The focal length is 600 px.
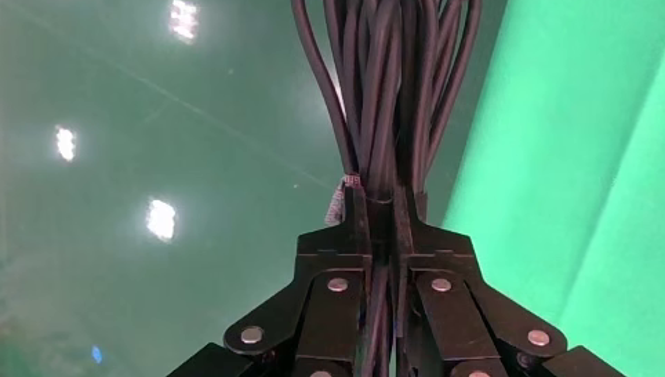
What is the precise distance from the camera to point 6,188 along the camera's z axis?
1155mm

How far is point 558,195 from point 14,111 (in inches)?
36.96

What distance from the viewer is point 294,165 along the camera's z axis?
63.0 cm

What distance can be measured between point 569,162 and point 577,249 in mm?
67

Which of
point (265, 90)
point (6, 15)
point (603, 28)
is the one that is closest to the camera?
point (603, 28)

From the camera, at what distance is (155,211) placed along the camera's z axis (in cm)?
82.7

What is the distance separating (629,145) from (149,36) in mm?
557

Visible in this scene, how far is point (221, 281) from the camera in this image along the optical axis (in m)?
0.771

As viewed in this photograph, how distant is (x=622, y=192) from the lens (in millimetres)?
417

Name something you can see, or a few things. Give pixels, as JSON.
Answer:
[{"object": "data cable", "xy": [381, 65]}]

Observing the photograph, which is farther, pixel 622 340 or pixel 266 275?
pixel 266 275

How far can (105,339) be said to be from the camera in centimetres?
104.0

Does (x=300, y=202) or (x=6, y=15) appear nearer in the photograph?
(x=300, y=202)

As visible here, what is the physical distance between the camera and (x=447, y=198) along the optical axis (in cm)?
50.3

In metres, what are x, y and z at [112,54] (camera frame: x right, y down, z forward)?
(-0.289, -0.176, 0.797)

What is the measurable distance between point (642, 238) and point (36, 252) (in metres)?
1.062

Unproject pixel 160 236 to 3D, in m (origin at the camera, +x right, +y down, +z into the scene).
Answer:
(-0.238, 0.067, 0.838)

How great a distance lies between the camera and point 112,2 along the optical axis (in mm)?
766
